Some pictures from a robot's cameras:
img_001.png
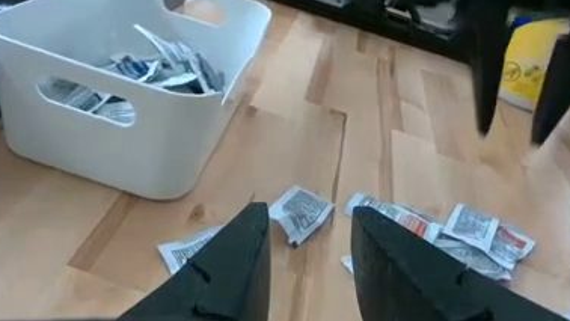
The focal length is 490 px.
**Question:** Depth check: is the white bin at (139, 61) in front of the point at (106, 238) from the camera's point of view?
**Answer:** No.

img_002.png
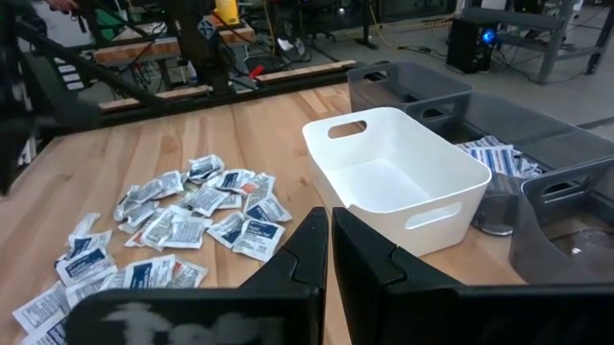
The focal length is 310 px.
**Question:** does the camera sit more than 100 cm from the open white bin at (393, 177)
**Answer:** No.

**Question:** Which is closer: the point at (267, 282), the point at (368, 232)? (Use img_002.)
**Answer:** The point at (267, 282).

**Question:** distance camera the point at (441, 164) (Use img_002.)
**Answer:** Around 34.5 cm.

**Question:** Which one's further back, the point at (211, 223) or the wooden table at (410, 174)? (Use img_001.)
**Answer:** The wooden table at (410, 174).

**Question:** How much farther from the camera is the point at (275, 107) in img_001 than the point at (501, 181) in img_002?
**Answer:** 12.9 cm.

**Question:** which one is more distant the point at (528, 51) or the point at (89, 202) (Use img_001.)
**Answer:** The point at (528, 51).

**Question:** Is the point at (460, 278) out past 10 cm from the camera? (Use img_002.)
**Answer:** Yes.

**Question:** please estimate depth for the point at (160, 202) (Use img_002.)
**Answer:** Around 42.4 cm.

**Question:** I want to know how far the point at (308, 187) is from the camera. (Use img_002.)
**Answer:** Around 42.7 cm.

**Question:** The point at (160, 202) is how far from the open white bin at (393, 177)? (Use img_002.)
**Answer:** Around 31.8 cm.

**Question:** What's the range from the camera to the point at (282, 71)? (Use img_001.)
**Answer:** Around 48.6 cm.

